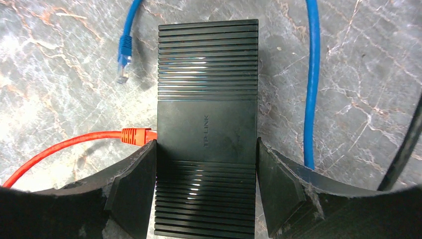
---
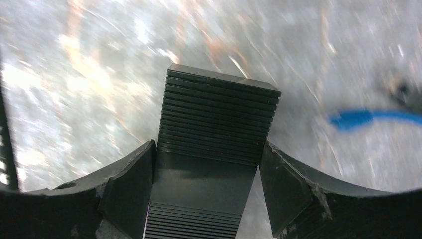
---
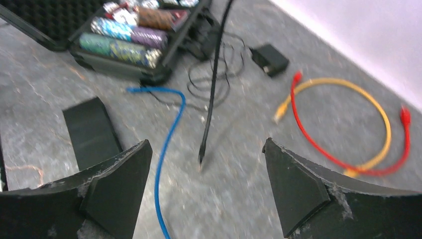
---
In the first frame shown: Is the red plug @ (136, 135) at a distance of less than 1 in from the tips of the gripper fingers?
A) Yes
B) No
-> B
